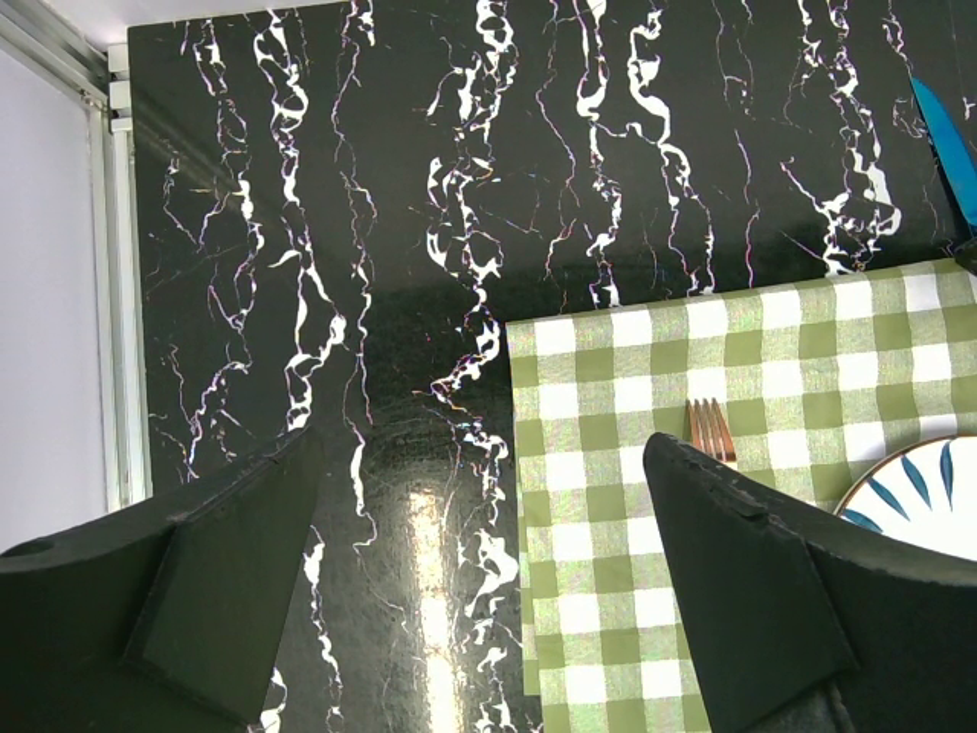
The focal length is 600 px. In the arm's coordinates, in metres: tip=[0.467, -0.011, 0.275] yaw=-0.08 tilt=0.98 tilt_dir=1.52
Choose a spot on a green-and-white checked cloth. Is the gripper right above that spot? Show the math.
Green-and-white checked cloth: at (832, 373)
Where the gripper would land: (497, 443)
Offset right in the image ≈ 0.225 m
Offset up in the image ≈ 0.050 m
Image right, in the arm's axes = (cos(yaw), sin(yaw)) = (cos(-0.08), sin(-0.08)) = (0.997, -0.080)
Image up, in the arm's axes = (-sin(yaw), cos(yaw)) = (0.080, 0.997)
Move = offset right * image right + offset up * image up = 0.225 * (0.997, -0.080) + 0.050 * (0.080, 0.997) = (0.228, 0.032) m
Goal = tip + move = (0.467, -0.011) + (0.228, 0.032) = (0.695, 0.021) m
Length of the move = sqrt(0.228^2 + 0.032^2) = 0.230 m
Lined up (within 0.02 m)? 0.230 >= 0.02, so no
